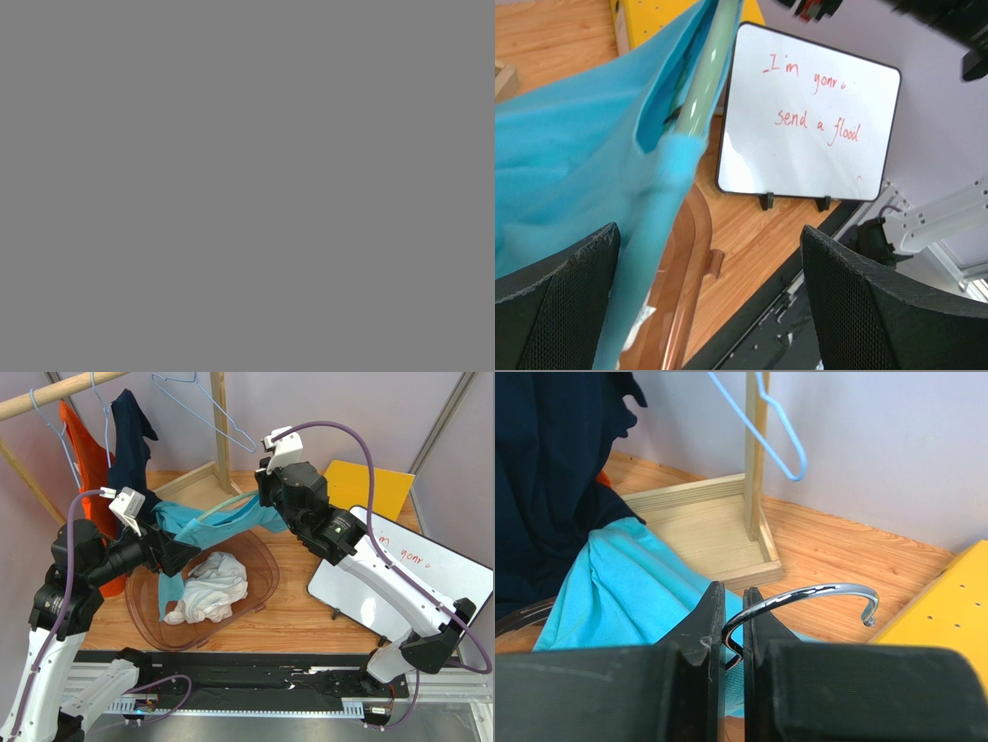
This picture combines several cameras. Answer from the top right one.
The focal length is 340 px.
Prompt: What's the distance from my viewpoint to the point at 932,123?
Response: 79.3 cm

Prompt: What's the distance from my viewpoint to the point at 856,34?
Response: 80.6 cm

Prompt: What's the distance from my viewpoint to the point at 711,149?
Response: 68.7 cm

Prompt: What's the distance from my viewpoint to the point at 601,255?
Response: 11.9 cm

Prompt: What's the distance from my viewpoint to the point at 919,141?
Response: 82.8 cm

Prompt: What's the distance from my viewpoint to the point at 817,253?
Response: 12.7 cm

